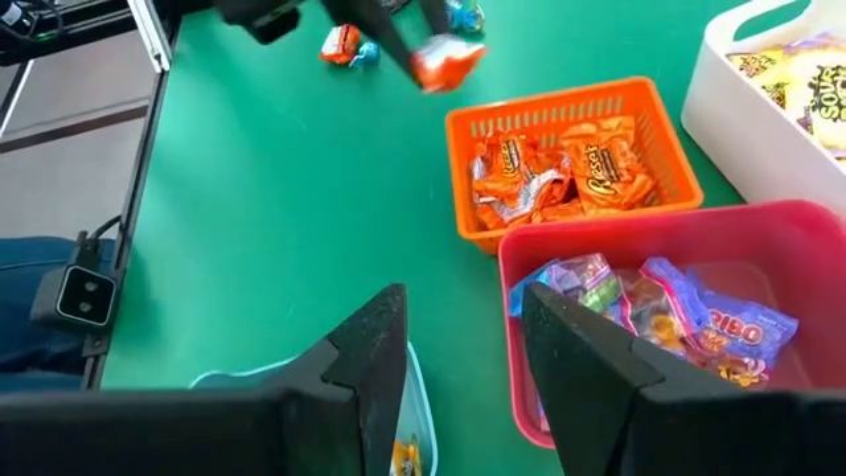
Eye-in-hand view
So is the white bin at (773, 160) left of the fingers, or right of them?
right
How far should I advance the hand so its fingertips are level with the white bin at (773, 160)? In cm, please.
17.6cm
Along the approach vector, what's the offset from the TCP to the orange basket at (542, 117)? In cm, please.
24.9cm
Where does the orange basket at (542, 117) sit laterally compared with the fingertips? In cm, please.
right: 8.3cm
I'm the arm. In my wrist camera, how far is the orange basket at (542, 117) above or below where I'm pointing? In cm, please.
up: 2.6cm
